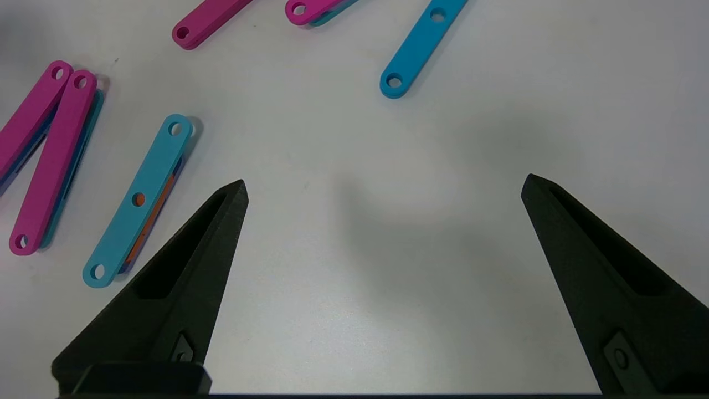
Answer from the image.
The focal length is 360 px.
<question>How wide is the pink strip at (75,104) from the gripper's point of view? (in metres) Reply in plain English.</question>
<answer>From the image, the width of the pink strip at (75,104) is estimated at 0.021 m.</answer>
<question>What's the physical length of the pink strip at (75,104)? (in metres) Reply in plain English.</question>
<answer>The true length of the pink strip at (75,104), not its pixel size, is 0.128 m.</answer>
